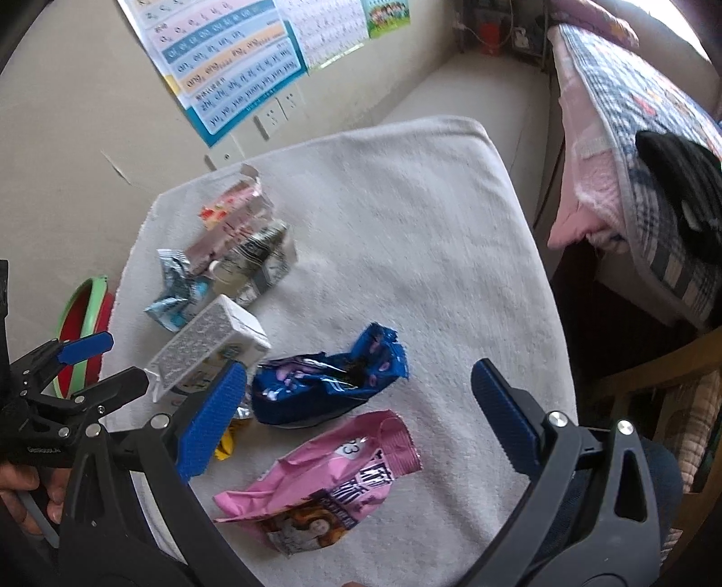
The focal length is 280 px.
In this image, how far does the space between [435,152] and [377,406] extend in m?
0.27

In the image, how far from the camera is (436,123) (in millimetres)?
307

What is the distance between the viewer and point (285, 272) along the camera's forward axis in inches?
9.59

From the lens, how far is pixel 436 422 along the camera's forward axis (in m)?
0.17

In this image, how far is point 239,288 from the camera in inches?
8.86

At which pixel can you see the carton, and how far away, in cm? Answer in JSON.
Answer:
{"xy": [207, 343], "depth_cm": 18.1}

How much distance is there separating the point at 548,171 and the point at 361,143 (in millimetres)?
677

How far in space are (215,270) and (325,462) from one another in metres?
0.18

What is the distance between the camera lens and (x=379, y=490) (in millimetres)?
133

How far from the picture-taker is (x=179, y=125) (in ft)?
1.46

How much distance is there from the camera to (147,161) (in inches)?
16.56

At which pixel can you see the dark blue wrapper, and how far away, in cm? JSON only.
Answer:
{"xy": [329, 384], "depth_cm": 17.0}

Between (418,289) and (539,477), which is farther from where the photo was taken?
(418,289)

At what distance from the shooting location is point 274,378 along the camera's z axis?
0.549 ft

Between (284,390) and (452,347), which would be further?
(452,347)

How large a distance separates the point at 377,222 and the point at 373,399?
0.16 metres

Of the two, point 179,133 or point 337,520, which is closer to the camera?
point 337,520

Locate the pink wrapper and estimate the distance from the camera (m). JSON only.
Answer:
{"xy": [325, 482], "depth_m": 0.128}

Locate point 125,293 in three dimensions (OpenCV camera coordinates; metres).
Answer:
(-0.349, 0.015, 0.305)

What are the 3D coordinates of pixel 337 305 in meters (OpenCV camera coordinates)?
(-0.018, 0.018, 0.231)
